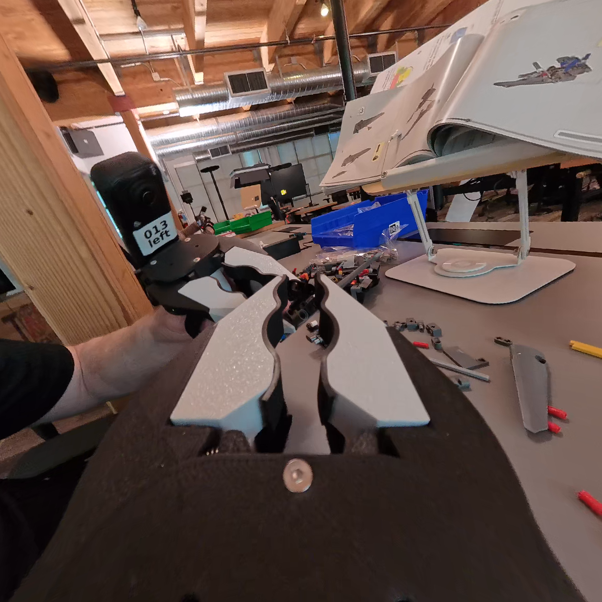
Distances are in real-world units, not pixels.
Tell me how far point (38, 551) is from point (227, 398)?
0.36 metres

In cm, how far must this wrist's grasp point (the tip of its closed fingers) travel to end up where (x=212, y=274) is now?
12.2

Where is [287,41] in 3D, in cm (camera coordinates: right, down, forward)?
(-18.3, -365.3, 356.1)

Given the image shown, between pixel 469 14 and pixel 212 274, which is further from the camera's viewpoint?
pixel 469 14

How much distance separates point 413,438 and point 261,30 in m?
5.92

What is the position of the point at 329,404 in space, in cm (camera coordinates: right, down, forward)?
(0.8, 3.0, 7.2)

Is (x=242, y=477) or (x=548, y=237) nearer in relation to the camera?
(x=242, y=477)

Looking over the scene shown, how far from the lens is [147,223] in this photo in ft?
0.70

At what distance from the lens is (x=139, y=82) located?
406.2 centimetres

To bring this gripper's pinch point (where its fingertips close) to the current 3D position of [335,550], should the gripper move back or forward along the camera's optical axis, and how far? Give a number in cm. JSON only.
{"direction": "back", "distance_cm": 11.2}

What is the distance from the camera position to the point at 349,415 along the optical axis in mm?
68

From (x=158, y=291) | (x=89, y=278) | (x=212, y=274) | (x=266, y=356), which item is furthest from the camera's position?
(x=89, y=278)

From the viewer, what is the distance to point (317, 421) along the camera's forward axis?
0.23m

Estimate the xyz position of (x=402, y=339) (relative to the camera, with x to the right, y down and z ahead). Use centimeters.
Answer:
(3.6, 1.4, 8.9)

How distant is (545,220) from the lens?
2.82 m

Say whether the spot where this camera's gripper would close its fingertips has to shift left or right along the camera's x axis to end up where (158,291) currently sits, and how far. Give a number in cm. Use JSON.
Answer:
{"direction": "left", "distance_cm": 11.9}

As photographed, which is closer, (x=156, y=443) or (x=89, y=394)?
(x=156, y=443)

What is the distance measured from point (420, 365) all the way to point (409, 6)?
672.3cm

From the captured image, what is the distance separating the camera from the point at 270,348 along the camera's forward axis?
0.282ft

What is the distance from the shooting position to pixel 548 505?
0.454 feet

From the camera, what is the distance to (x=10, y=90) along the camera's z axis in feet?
1.61

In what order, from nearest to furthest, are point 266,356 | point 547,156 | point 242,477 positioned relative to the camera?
point 242,477 < point 266,356 < point 547,156

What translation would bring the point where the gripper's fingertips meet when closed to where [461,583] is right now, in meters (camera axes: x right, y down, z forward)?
(0.023, 0.057, -0.115)

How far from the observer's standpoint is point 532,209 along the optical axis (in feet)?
10.55

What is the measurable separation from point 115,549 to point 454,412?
0.07 m

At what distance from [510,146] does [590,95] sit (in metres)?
0.06

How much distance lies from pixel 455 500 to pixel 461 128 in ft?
1.27
